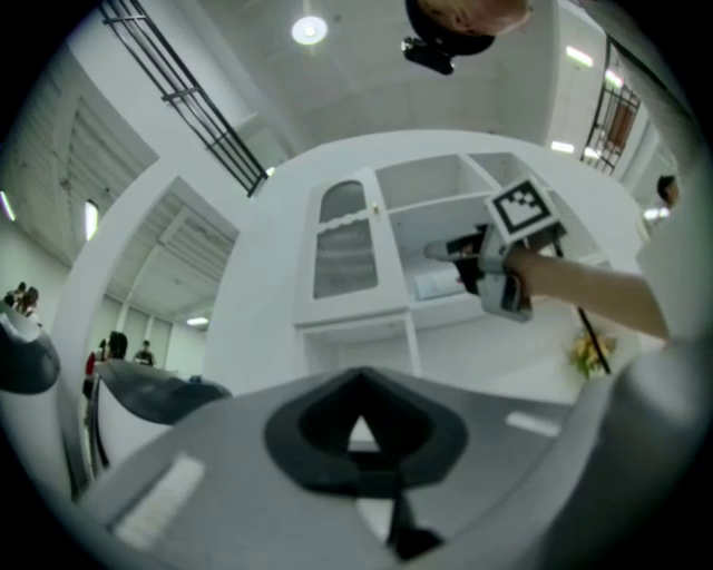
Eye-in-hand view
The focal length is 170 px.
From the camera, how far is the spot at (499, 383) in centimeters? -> 39.0 centimetres
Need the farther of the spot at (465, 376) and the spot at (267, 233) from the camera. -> the spot at (267, 233)
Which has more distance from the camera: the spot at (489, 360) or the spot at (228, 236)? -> the spot at (228, 236)
